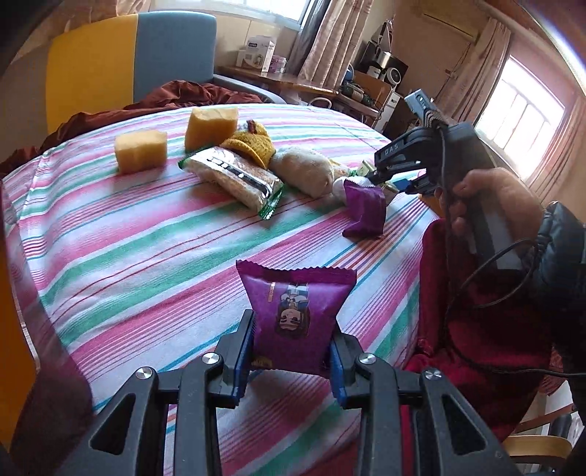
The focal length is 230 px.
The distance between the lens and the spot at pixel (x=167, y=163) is 22.5 cm.
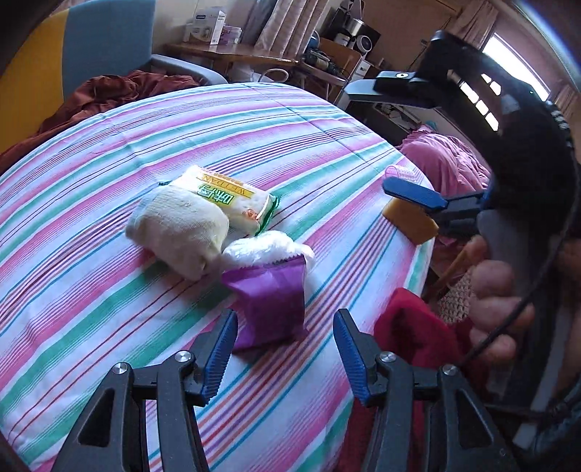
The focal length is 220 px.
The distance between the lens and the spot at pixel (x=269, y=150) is 28.4 cm.
